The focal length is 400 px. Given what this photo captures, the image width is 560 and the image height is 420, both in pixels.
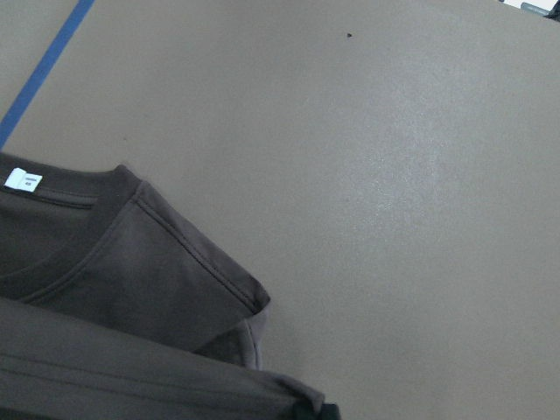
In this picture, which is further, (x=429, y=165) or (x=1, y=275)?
(x=429, y=165)

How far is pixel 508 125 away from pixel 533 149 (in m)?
0.023

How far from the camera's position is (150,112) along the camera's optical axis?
0.270m

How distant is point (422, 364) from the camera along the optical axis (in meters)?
0.240

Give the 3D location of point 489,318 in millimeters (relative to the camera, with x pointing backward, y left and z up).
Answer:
(-250, -129, -68)

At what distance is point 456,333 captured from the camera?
246mm

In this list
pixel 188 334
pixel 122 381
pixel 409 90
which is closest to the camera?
pixel 122 381

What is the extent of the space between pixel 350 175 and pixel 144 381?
0.565ft

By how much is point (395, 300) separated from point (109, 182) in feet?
0.628

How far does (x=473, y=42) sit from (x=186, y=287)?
0.272 meters

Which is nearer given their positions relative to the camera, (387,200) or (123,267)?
(123,267)

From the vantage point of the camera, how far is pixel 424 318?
0.247 m

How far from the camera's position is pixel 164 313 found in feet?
0.765

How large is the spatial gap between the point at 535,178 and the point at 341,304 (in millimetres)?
162

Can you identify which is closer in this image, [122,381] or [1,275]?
[122,381]

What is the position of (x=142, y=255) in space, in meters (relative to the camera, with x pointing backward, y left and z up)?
(-0.241, 0.083, -0.028)

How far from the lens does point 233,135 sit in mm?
270

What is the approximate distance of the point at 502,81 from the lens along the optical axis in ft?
0.973

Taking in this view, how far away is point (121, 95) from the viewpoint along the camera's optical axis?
27.1 centimetres

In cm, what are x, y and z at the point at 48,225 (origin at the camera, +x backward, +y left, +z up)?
(-24.4, 14.0, -1.0)

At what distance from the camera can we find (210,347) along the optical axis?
0.753 feet

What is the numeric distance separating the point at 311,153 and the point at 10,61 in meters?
0.213

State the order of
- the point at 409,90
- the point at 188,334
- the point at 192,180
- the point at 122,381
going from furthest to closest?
the point at 409,90, the point at 192,180, the point at 188,334, the point at 122,381
